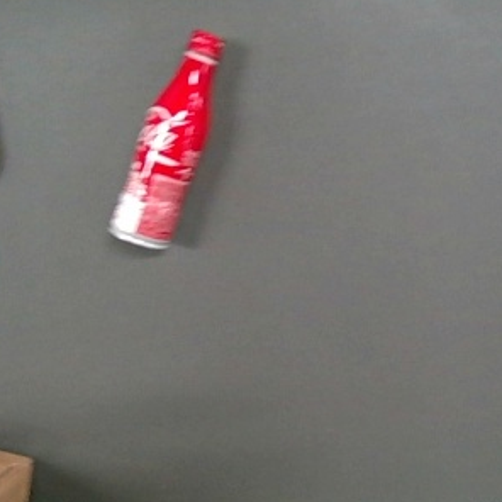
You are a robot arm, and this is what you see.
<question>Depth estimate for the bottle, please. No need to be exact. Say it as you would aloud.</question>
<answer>fifty-five centimetres</answer>
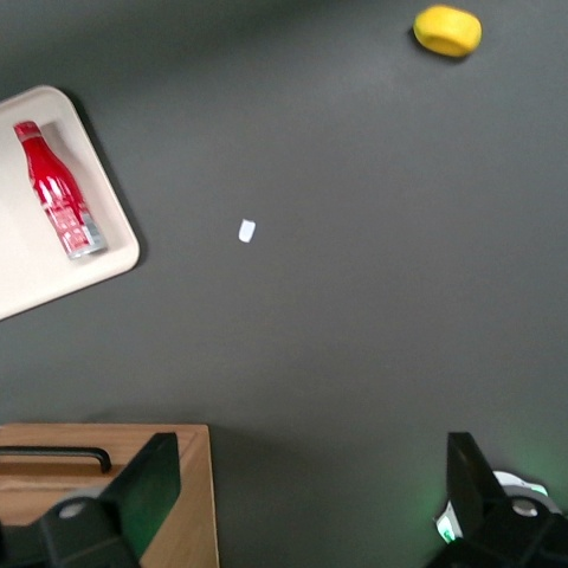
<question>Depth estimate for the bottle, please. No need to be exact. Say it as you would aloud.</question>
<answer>sixty-one centimetres</answer>
